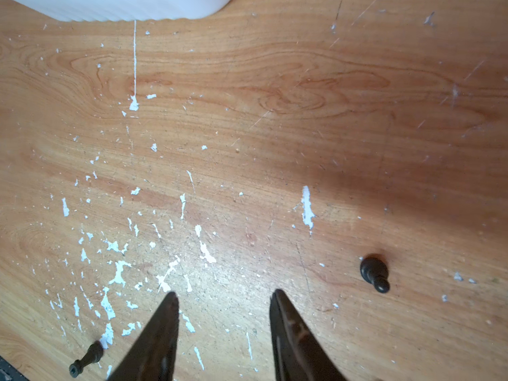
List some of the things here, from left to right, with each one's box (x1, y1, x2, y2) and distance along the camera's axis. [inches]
black chess pawn: [69, 341, 103, 378], 9.4 in
black chess pawn: [360, 256, 390, 293], 5.5 in

